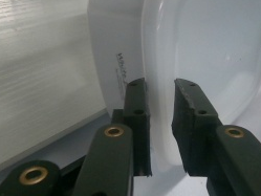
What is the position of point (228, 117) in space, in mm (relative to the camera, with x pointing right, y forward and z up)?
(89, 200, -18)

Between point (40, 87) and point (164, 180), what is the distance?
0.11 metres

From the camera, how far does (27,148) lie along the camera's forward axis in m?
0.14

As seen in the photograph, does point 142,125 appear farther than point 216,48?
No

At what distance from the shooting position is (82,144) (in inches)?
6.56

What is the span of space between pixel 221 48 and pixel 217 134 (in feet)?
0.35

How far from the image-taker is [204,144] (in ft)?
0.26

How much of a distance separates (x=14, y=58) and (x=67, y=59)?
0.04m

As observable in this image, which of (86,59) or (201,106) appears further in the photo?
(86,59)

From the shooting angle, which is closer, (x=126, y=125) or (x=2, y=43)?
(x=126, y=125)

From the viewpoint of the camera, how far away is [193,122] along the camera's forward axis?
8.0cm

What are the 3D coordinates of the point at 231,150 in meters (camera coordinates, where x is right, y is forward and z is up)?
(0.029, 0.063, -0.015)

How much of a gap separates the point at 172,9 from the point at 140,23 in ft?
0.05

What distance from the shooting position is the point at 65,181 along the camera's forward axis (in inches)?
2.54

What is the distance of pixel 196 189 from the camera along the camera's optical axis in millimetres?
170

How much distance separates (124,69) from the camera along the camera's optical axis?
0.412ft

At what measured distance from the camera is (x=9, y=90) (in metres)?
0.16
